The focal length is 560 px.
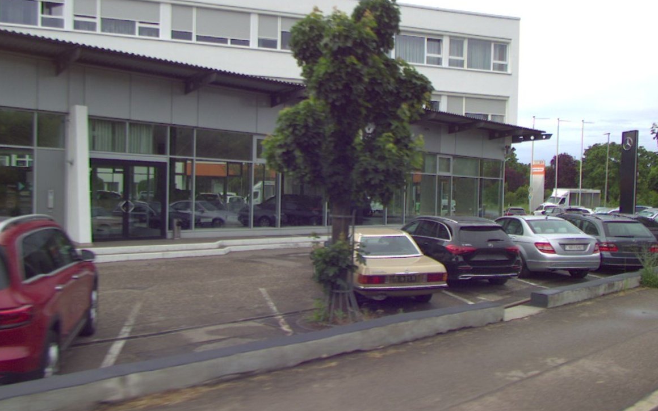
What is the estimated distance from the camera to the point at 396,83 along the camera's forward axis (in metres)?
8.35

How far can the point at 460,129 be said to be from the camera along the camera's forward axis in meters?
26.7

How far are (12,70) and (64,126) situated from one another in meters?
1.84

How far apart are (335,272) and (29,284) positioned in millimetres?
4655

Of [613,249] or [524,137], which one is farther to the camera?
[524,137]

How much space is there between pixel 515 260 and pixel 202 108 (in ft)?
35.5

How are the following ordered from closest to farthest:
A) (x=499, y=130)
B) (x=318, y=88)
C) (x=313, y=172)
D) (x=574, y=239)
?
1. (x=318, y=88)
2. (x=313, y=172)
3. (x=574, y=239)
4. (x=499, y=130)

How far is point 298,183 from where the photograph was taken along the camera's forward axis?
27.6 ft

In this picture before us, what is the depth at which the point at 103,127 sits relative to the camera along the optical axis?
52.8 feet

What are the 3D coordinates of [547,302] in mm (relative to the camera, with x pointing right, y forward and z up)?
(3085, 8115, -1321)

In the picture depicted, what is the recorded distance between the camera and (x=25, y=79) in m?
14.3

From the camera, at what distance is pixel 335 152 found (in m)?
8.72

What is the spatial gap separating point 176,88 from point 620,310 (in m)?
13.6

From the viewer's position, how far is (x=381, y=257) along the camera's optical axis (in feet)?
33.5

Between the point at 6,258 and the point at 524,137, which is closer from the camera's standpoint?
the point at 6,258

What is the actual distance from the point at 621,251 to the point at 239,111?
11985 mm

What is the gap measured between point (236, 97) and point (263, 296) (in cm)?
976

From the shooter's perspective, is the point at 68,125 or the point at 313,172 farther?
the point at 68,125

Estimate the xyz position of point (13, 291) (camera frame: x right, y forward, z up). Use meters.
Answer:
(-2.52, 4.40, -0.66)

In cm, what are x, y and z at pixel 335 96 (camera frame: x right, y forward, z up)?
(8, 765, 141)

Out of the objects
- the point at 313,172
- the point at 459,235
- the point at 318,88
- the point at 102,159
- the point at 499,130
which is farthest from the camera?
the point at 499,130

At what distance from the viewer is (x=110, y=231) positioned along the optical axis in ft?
61.9

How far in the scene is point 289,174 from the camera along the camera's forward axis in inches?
333
